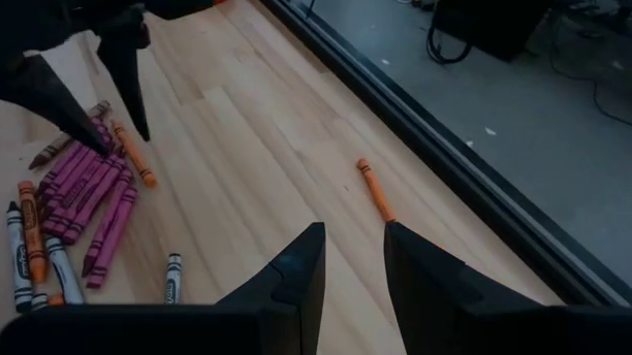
Of the spot at column 625, row 257 and the spot at column 183, row 211, the one nearer the lens is the spot at column 183, row 211.
The spot at column 320, row 175 is at a depth of 31.1cm.
Measured point to point, the spot at column 625, row 257 and the spot at column 432, row 137 are 149.2cm apart.
The range from the camera to the spot at column 445, row 314 is 6.3cm.
Measured from the camera, the spot at column 432, row 137 is 33.4cm away.
